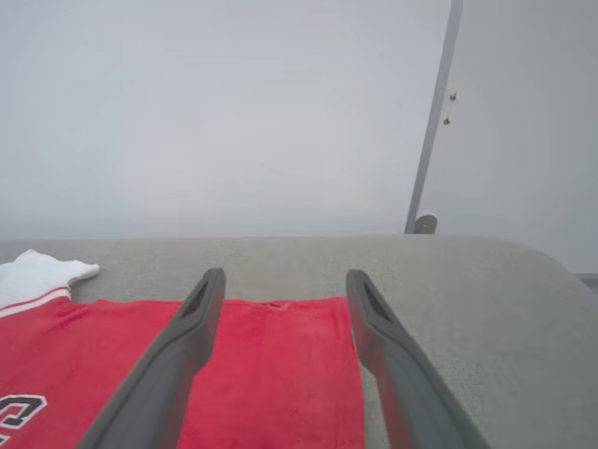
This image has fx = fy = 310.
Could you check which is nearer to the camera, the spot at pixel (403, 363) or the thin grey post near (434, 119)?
spot at pixel (403, 363)

